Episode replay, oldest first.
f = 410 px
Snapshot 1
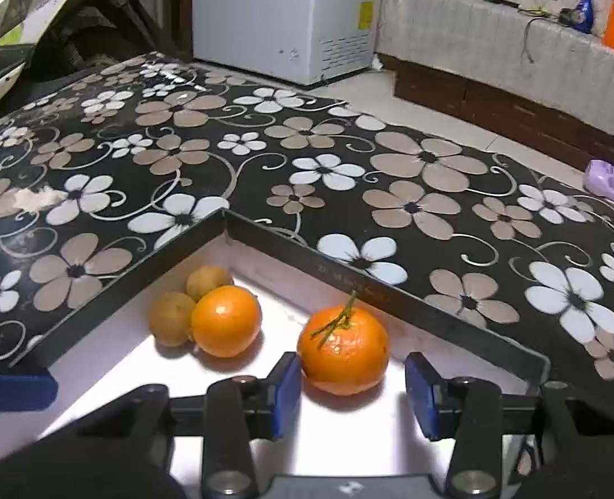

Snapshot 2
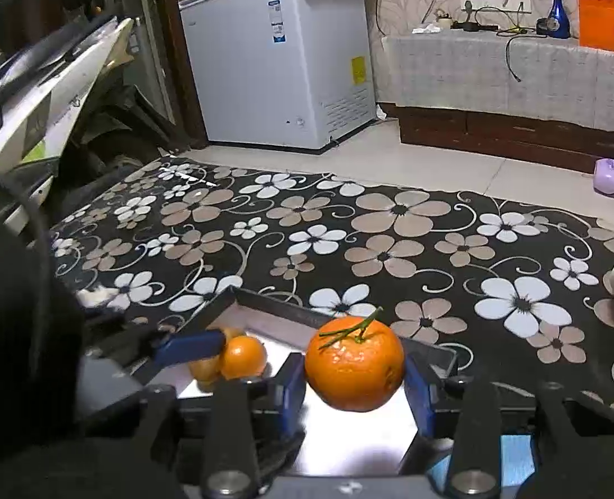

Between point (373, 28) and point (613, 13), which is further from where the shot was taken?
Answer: Point (373, 28).
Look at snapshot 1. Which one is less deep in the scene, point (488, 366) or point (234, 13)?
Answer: Point (488, 366).
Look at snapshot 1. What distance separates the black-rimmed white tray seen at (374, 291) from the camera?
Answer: 179 millimetres.
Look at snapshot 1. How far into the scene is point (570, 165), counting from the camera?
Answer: 1344 millimetres.
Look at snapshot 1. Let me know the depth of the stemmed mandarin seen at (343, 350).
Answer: 160 millimetres.
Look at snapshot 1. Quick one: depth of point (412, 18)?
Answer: 1470 millimetres.
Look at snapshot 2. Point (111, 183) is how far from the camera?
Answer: 1205 millimetres.
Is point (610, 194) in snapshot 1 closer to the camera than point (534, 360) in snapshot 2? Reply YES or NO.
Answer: NO.
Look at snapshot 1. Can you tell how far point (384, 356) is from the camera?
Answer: 165 millimetres.
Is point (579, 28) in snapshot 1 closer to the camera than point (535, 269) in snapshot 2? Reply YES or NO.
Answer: NO.
